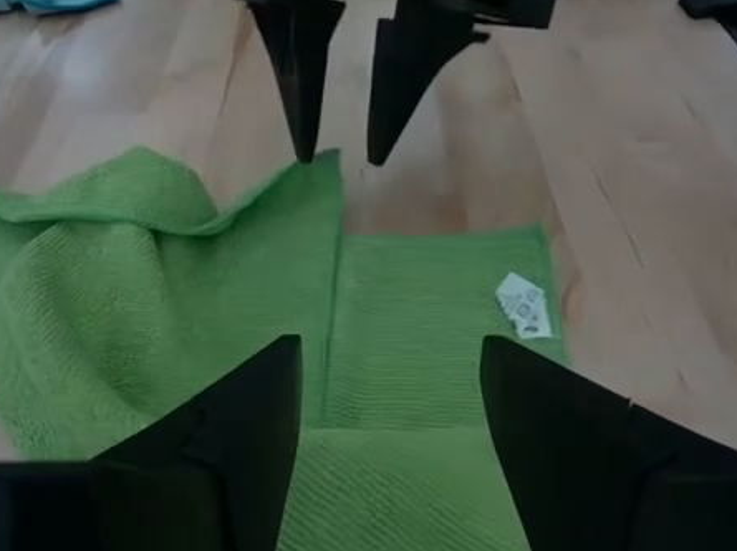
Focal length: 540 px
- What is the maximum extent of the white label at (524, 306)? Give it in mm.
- 33 millimetres
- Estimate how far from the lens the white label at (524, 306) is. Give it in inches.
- 9.2 inches
